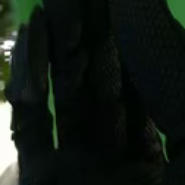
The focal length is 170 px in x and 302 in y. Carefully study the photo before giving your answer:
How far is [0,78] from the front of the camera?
2.65m

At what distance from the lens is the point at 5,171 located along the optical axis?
3.23 meters

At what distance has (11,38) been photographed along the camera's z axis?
100.52 inches

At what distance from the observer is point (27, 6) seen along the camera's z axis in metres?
1.21
